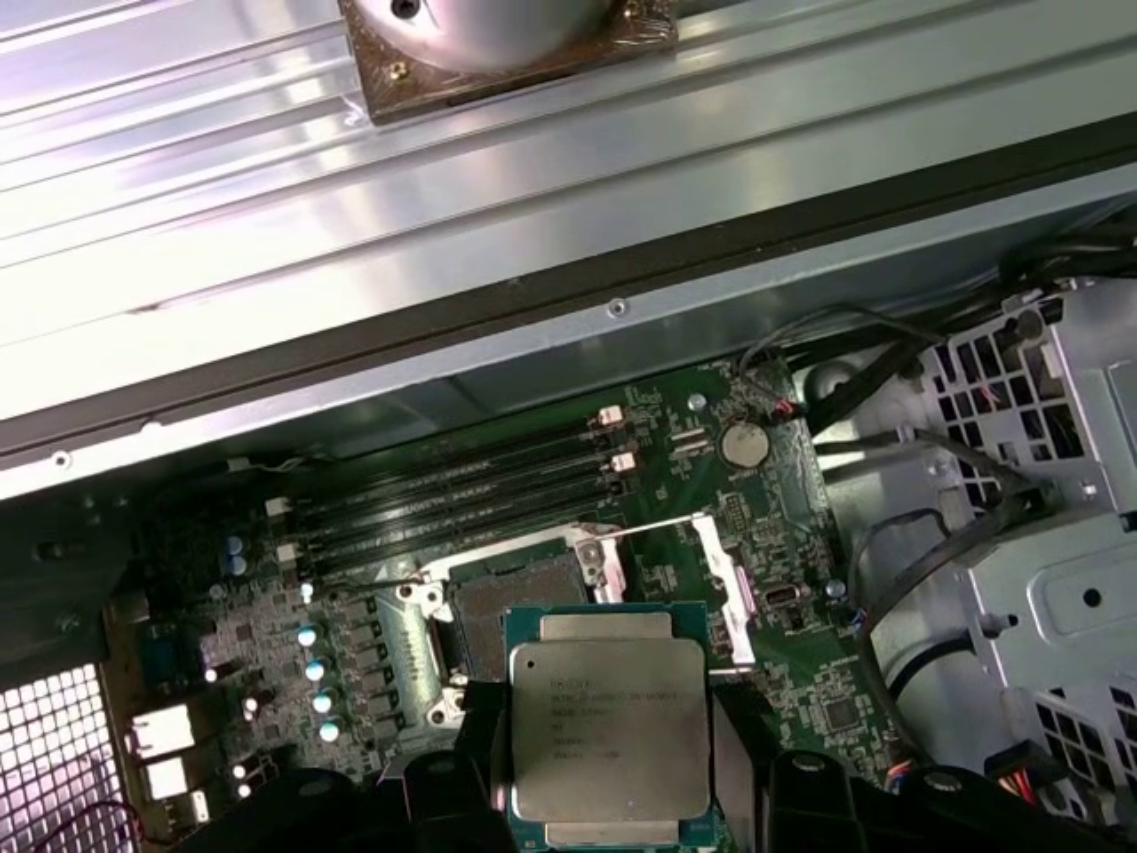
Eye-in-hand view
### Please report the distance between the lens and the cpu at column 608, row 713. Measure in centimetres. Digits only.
15.0

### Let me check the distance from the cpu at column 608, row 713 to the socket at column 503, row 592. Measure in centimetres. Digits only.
16.0

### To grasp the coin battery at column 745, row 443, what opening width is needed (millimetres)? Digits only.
21

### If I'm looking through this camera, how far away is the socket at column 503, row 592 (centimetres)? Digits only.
30.5

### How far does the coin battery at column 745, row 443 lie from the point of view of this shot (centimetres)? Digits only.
30.7

